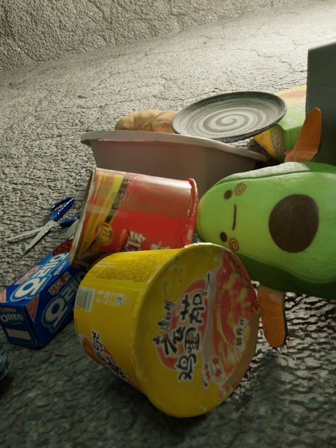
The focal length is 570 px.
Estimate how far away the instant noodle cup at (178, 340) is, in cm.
49.2
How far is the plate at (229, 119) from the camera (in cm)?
88.7
